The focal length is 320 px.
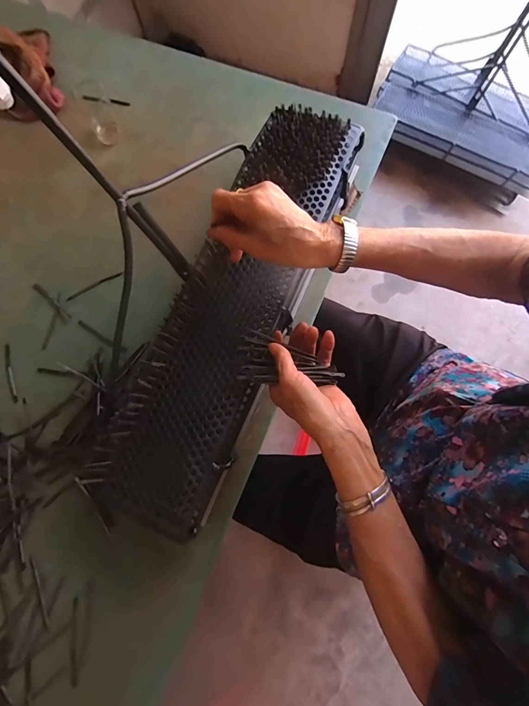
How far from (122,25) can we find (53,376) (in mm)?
1206

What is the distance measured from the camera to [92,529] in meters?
0.457

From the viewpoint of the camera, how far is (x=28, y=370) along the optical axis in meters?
0.511

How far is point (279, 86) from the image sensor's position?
0.638 metres

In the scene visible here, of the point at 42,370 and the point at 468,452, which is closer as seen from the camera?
the point at 468,452

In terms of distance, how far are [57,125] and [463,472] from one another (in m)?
0.448

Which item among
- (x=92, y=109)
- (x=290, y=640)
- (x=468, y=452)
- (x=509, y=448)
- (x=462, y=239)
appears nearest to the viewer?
(x=509, y=448)

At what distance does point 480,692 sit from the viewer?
241 millimetres

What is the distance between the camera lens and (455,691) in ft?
0.832

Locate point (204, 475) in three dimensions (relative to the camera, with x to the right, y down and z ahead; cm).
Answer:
(-7.0, 14.4, 38.3)

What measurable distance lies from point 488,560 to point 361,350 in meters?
0.362

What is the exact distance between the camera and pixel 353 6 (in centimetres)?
115.3

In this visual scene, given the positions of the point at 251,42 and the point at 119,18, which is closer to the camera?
the point at 119,18

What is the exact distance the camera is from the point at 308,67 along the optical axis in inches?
54.91

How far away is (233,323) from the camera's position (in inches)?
16.49

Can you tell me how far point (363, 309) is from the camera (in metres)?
1.205

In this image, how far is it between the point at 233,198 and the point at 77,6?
1.250 m

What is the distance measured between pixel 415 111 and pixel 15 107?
1.266 meters

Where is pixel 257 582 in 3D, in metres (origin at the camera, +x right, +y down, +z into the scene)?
(-0.022, 0.699, 0.992)

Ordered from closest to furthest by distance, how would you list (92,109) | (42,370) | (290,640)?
1. (42,370)
2. (92,109)
3. (290,640)

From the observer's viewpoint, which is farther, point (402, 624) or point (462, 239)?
point (462, 239)

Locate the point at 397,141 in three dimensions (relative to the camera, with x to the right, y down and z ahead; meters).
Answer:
(0.524, -0.830, 1.278)

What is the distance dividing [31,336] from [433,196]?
1.543 metres
